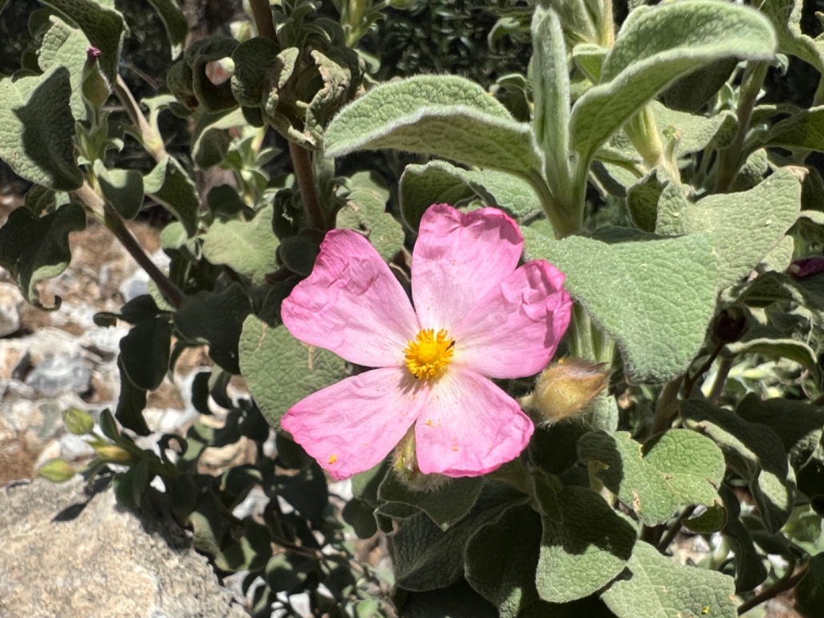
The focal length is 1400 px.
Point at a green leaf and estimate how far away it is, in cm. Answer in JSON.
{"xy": [436, 124], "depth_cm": 23.8}
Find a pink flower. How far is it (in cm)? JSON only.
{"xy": [426, 344], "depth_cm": 26.8}
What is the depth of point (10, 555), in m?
0.397
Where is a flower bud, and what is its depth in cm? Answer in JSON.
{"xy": [566, 389], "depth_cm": 25.5}
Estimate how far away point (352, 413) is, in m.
0.265
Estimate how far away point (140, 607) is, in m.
0.371
